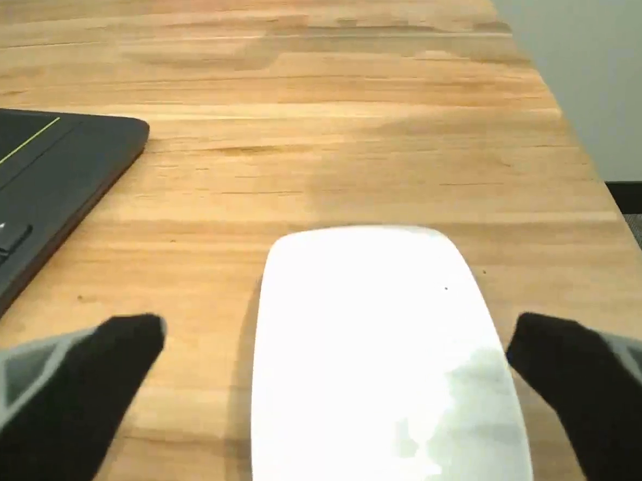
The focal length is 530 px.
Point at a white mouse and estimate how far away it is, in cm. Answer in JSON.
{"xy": [388, 431], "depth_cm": 11.4}
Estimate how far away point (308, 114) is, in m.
0.284
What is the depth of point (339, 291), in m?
0.151
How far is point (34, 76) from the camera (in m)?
0.360
